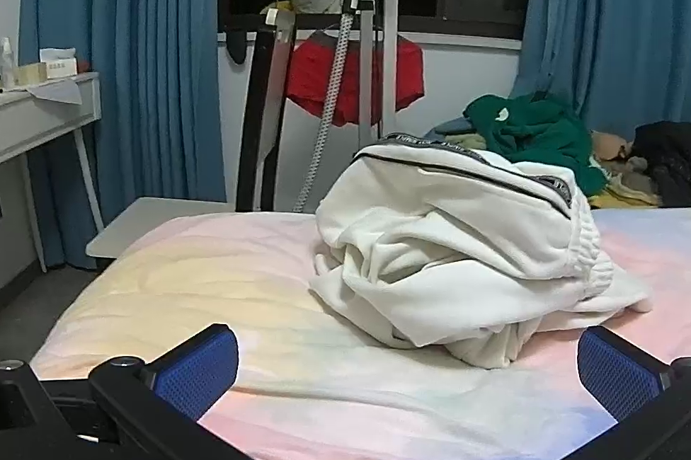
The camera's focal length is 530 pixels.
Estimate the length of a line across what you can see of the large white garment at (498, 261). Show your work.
Physical size ≈ 36.4 cm
Edges: (318, 224), (647, 293)
Size in the image = √((647 - 318)² + (293 - 224)²) = 336 px
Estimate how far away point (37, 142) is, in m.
1.250
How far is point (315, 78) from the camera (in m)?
1.386
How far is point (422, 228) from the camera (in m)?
0.482
